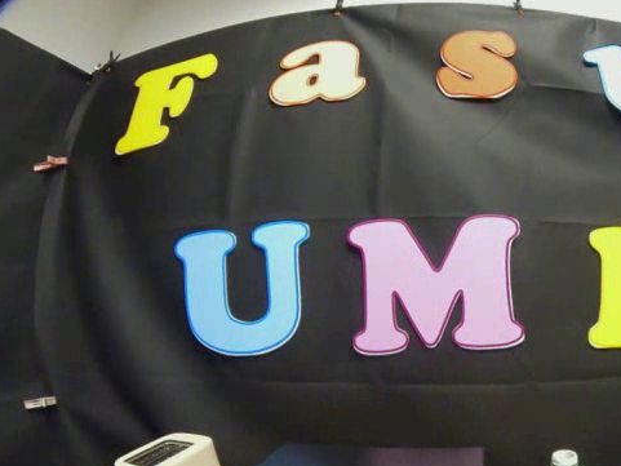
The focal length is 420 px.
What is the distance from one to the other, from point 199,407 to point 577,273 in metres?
0.92

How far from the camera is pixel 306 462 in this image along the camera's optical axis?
50.7cm

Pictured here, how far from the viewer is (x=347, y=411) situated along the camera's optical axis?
81.1 centimetres

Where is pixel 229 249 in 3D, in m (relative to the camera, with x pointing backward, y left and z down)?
(-0.952, 0.186, 0.035)

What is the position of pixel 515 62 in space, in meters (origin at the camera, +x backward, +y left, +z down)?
(-0.915, -0.451, -0.526)

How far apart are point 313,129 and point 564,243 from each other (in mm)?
640

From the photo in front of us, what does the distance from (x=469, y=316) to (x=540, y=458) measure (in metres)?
0.41

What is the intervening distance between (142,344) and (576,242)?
3.384 ft

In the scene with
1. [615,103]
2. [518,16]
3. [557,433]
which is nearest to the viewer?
[557,433]

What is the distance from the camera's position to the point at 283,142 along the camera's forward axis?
983mm

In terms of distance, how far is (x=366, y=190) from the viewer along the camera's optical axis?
2.981 feet

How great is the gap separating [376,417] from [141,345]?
1.941 ft

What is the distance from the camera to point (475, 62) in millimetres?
936

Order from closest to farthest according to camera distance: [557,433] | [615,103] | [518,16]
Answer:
1. [557,433]
2. [615,103]
3. [518,16]

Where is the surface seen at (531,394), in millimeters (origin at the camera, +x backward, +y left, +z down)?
(-725, -445, 381)

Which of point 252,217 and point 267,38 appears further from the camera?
point 267,38

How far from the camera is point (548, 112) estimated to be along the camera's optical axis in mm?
864

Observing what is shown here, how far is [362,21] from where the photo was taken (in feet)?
3.41

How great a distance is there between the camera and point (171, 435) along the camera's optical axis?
75.7 cm

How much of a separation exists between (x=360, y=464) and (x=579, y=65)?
113.7 centimetres

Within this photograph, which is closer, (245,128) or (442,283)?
(442,283)

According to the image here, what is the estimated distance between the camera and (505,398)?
2.416ft
